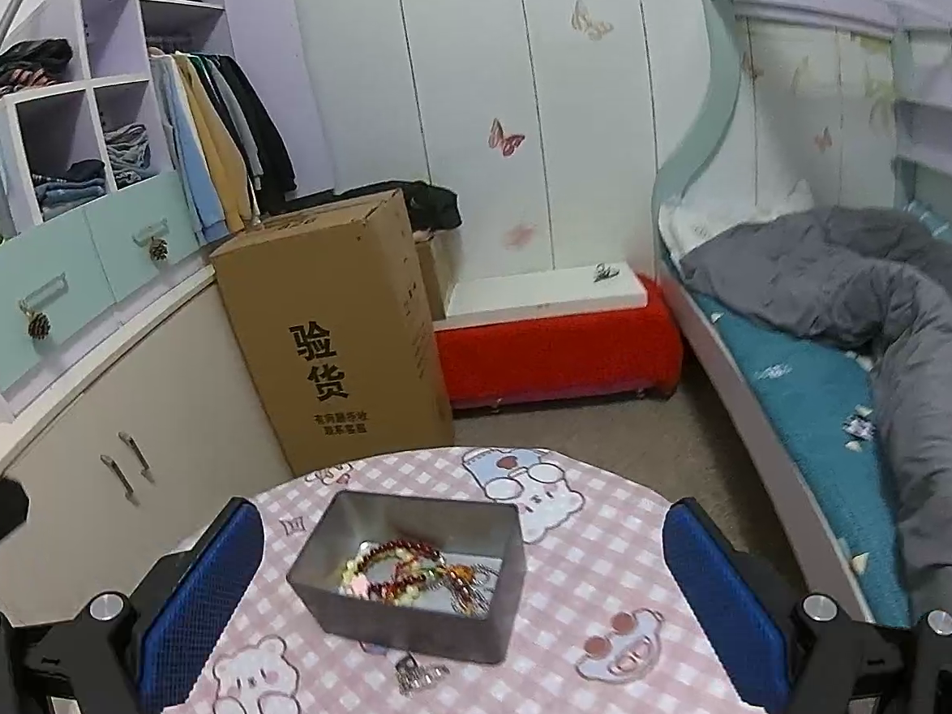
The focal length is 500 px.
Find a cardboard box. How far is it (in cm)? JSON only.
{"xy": [438, 246], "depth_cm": 158.6}
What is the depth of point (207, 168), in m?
1.156
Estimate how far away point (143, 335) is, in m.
0.895
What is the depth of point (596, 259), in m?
1.747
